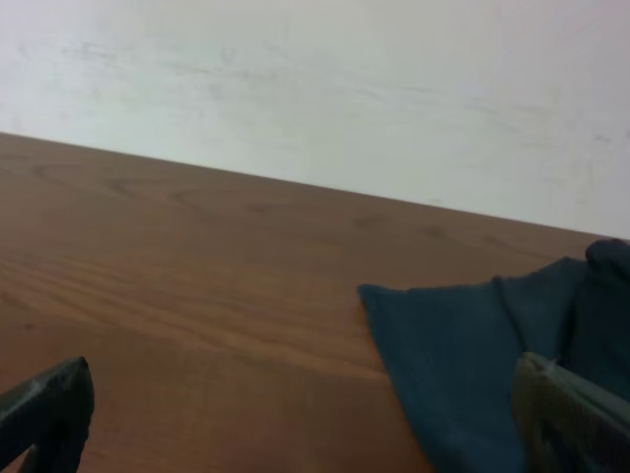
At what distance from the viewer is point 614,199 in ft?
1.832

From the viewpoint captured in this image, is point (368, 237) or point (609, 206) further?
point (609, 206)

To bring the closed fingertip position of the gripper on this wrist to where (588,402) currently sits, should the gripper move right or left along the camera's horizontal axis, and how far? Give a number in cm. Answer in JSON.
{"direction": "right", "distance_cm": 5.0}

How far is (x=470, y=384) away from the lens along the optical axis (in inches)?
12.80

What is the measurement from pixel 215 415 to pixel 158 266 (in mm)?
180

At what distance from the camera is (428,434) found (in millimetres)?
285

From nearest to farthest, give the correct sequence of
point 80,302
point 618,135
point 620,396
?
point 620,396, point 80,302, point 618,135

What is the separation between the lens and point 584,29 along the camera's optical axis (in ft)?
1.563

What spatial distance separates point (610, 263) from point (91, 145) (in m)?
0.682

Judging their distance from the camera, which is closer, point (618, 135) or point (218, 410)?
point (218, 410)

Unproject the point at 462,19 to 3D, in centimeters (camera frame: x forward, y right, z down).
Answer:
(48.2, 16.6, -24.5)

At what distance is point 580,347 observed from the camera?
326 millimetres

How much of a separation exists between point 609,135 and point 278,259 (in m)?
0.427

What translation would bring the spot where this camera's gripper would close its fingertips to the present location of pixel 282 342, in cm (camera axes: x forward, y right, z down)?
(25.0, -2.2, 5.1)

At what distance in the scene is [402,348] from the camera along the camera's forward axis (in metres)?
0.351

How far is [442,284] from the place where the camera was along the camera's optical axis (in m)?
0.444

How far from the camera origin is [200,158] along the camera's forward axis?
606 mm

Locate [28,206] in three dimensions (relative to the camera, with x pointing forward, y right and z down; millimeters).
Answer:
(468, -327, -34)

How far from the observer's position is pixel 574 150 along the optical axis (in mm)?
536

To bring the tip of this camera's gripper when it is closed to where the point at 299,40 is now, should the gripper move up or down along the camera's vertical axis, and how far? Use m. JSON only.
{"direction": "up", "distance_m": 0.271}

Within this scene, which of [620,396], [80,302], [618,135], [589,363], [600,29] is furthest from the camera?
[618,135]

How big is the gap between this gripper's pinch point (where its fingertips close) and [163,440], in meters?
0.208

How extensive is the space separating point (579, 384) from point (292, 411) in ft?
0.786

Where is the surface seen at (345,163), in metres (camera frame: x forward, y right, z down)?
(0.578, 0.041, -0.098)

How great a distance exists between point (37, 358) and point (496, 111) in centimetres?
53.4

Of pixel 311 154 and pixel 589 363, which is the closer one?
pixel 589 363

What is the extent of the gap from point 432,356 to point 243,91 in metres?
0.398
